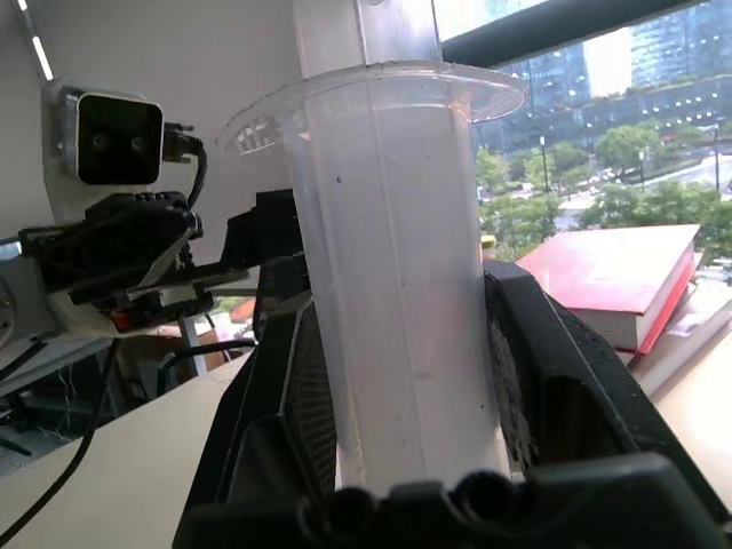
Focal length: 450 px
- In terms of depth, which comes first from the camera: the barrel @ (400, 310) or the spot at (47, 307)?
A) the barrel @ (400, 310) B) the spot at (47, 307)
- A
- How far from the camera would you say the spot at (420, 277) is?
A) 3 inches B) 6 inches
- A
- In this picture, how far from the camera is the spot at (319, 321)?
A) 3 inches B) 14 inches C) 5 inches D) 9 inches
- A
- The spot at (460, 125) — depth?
A) 3 inches B) 7 inches C) 30 inches D) 14 inches
- A
- How do the spot at (364, 479) and the spot at (667, 359) compare, which is closer to the camera?
A) the spot at (667, 359) B) the spot at (364, 479)
- B
- Let me know whether the spot at (221, 414) is farther from the camera than 1.1 inches.
A) Yes B) No
- A
